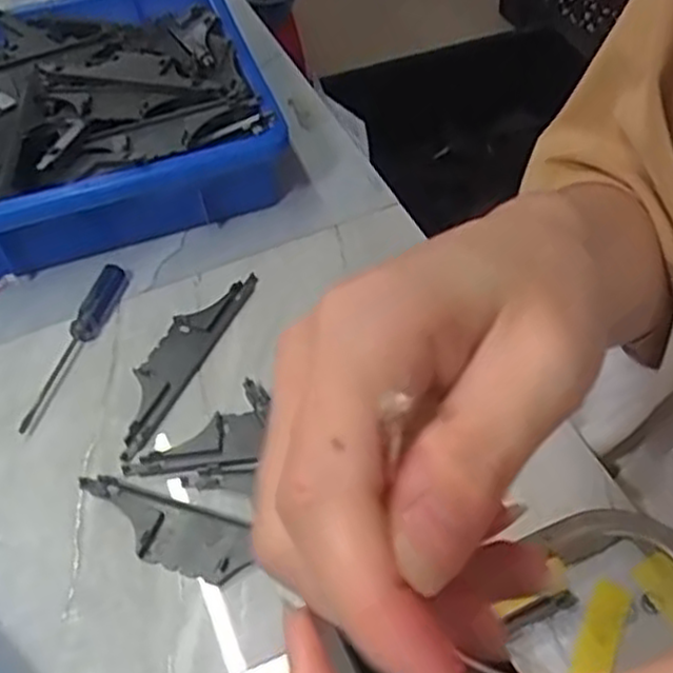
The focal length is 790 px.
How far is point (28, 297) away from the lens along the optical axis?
0.493 meters

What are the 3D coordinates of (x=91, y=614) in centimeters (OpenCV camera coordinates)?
(-11.2, 12.7, 36.1)

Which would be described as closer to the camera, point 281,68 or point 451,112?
point 281,68

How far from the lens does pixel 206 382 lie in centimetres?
43.8

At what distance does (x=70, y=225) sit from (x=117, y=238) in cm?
3.4

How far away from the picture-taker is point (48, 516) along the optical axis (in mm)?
393

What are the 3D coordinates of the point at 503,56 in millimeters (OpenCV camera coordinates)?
(300, -502, 1408)

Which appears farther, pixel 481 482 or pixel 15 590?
pixel 15 590

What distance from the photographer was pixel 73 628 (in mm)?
356

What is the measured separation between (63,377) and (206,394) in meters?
0.084

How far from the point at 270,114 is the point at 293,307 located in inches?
4.69

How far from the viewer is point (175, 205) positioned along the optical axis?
1.616ft

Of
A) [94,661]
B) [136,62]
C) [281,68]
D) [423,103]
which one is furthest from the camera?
[423,103]

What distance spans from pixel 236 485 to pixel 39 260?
0.675 feet

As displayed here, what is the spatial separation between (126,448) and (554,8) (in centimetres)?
204.3

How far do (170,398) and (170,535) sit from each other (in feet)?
0.264

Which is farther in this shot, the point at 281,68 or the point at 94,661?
the point at 281,68

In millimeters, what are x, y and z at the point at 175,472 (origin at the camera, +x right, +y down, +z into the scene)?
(-82, 69, 404)

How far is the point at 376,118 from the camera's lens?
1320 mm

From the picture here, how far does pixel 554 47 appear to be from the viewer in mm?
1406

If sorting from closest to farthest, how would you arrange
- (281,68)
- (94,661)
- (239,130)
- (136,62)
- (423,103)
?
(94,661), (239,130), (136,62), (281,68), (423,103)

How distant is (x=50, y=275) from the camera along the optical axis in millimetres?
502

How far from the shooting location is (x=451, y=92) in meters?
1.383
